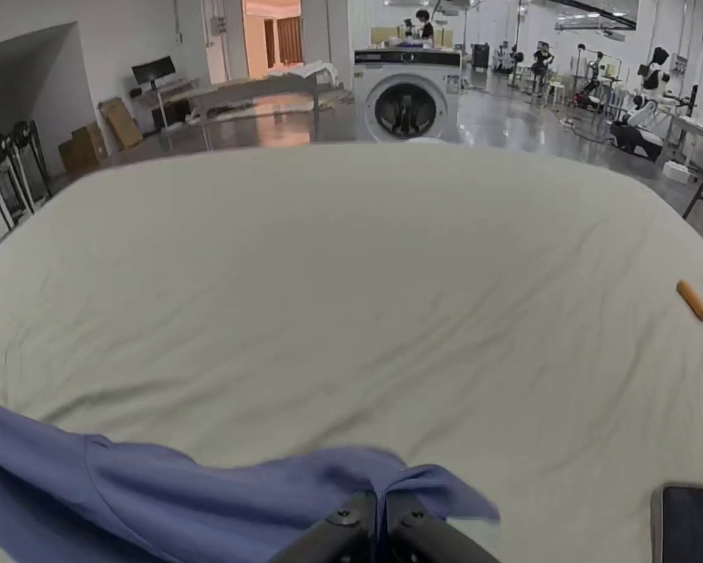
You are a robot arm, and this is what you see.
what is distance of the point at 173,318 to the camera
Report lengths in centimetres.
40.9cm
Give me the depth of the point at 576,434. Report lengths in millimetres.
245mm
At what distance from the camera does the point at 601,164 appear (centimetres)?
284.2cm
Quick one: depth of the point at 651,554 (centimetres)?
14.3cm
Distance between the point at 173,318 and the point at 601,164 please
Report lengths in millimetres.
3850mm
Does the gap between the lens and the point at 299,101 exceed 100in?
Yes
